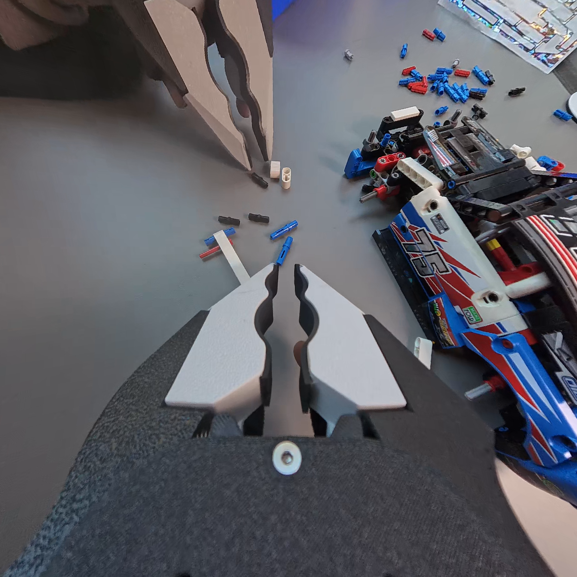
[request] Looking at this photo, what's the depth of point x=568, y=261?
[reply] 11.4 cm
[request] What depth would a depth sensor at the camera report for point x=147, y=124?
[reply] 21.7 cm
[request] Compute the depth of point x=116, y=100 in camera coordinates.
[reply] 22.3 cm
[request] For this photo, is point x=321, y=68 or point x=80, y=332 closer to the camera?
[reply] point x=80, y=332
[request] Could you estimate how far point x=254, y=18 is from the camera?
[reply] 15.4 cm
